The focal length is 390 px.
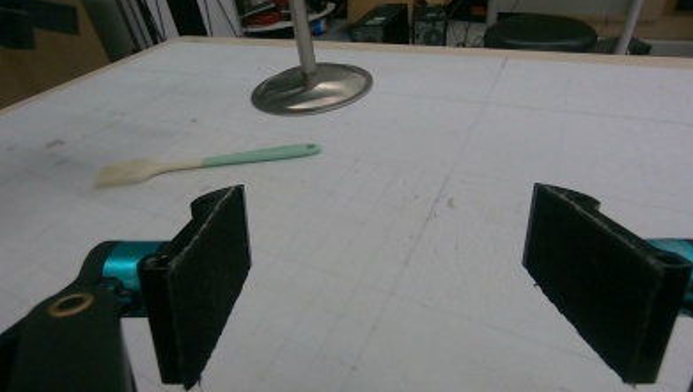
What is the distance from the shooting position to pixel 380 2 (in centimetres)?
253.4

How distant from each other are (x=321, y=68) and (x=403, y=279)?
33.6 cm

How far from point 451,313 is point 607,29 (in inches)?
86.52

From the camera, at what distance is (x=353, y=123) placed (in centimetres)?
38.5

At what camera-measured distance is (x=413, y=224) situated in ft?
0.855

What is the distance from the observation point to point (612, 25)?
1.819 meters

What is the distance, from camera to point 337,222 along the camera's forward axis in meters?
0.270

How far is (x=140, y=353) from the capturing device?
206 mm

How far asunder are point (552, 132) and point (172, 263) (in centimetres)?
34.4

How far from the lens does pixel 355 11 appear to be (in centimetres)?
266.0

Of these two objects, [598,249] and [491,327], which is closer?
[598,249]

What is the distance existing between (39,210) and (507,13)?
6.906ft

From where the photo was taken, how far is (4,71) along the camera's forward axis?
1456mm

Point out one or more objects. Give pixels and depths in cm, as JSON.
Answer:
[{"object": "spatula", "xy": [206, 162], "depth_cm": 35.1}]

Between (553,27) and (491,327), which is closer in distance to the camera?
(491,327)

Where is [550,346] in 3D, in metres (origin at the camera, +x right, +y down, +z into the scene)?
(0.098, 0.072, 0.184)

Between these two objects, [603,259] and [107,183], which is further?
[107,183]

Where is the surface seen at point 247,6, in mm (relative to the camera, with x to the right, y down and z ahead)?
(-814, -1558, 3135)
